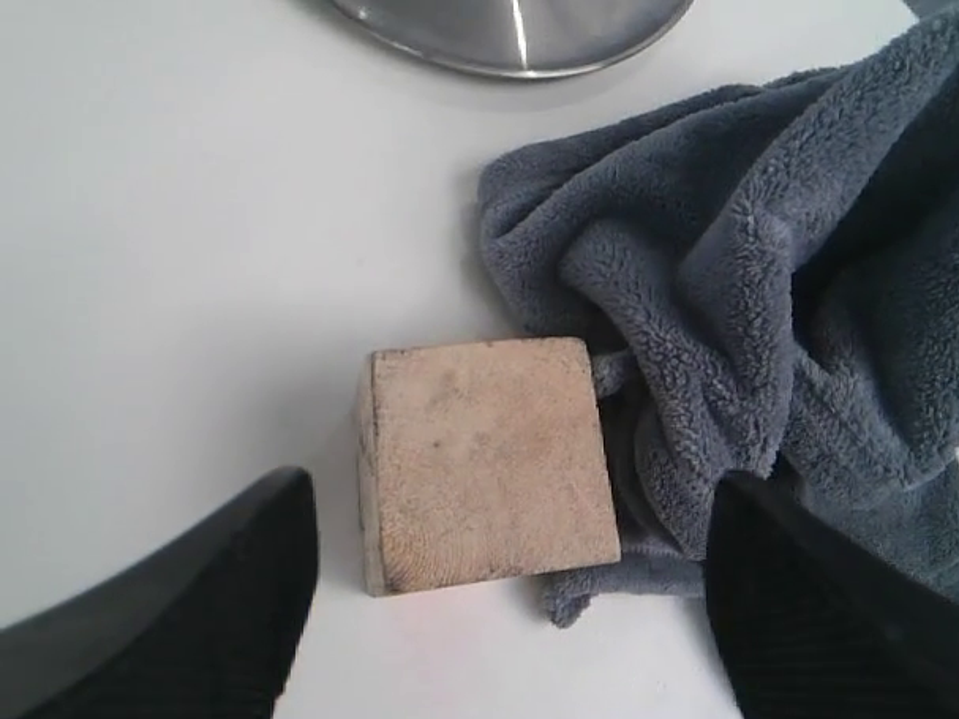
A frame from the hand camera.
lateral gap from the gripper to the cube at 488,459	0.5 cm left.
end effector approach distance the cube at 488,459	12.6 cm.
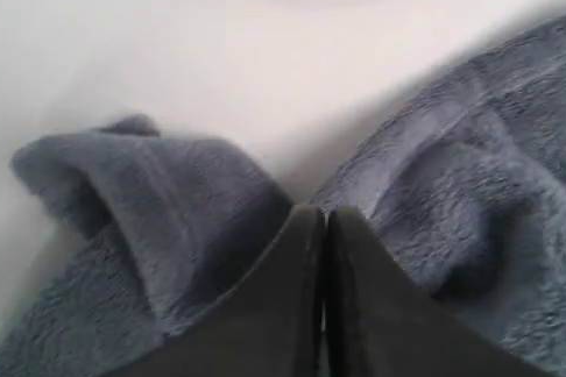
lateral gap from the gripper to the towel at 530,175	7.6 cm right.
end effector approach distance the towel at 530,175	8.7 cm.
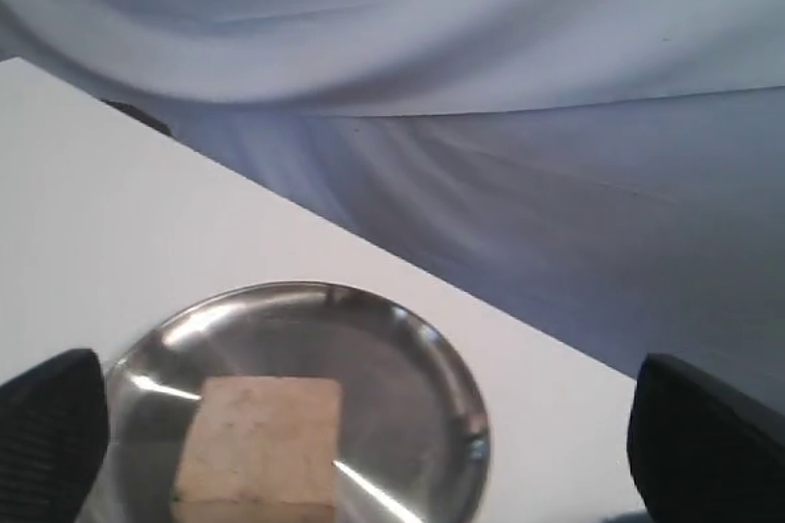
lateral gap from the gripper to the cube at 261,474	4.9 cm left.
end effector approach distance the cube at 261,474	16.6 cm.
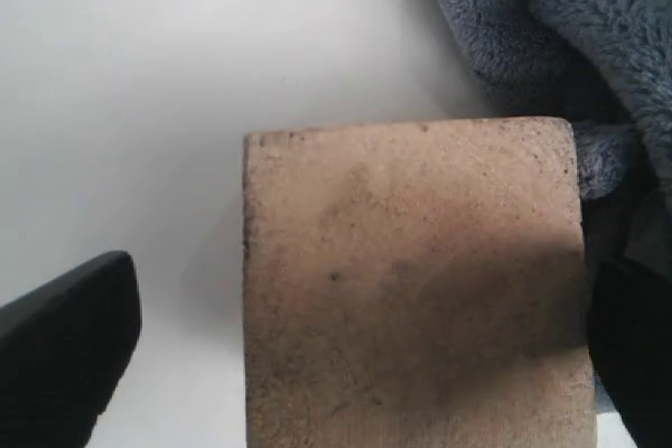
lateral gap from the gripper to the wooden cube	1.2 cm right.
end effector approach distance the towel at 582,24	6.3 cm.
